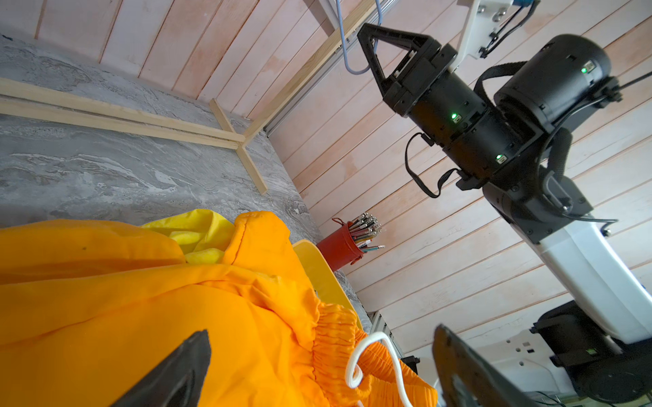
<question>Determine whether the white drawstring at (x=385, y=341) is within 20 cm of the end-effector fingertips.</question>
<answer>yes</answer>
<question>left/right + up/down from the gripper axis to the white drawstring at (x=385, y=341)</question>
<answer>right 4.9 cm, down 7.4 cm</answer>
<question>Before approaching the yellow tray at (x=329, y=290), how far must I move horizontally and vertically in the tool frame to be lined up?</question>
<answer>right 2.1 cm, down 30.4 cm</answer>
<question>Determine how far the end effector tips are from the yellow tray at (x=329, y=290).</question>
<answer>44.4 cm</answer>
